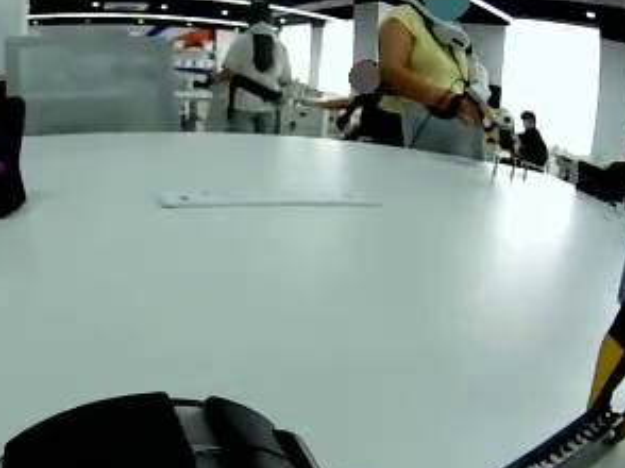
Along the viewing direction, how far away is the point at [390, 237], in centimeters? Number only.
49.8

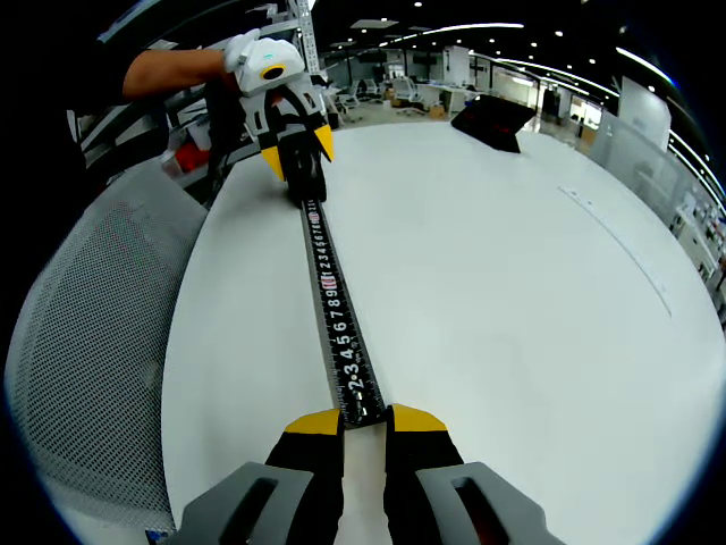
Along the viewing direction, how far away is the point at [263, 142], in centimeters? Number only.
23.5

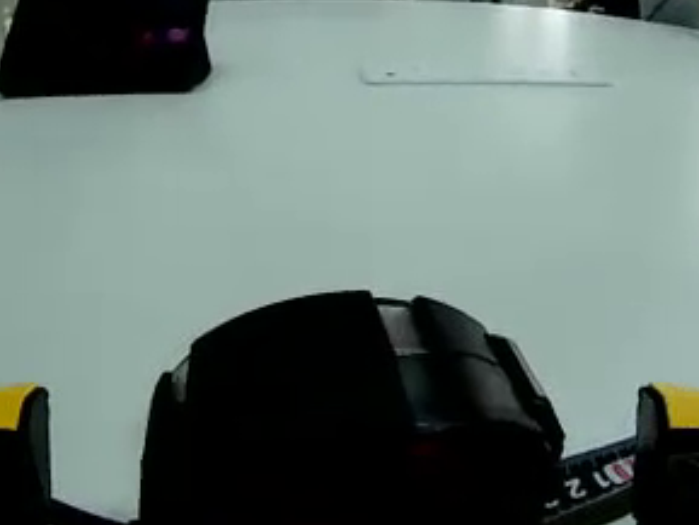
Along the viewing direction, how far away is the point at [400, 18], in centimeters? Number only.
78.4

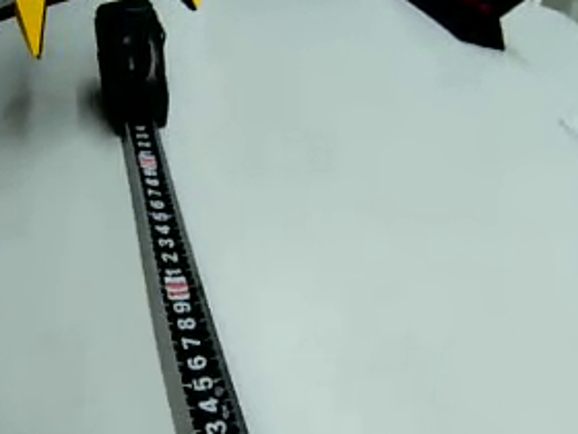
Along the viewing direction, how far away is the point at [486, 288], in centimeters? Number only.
23.2

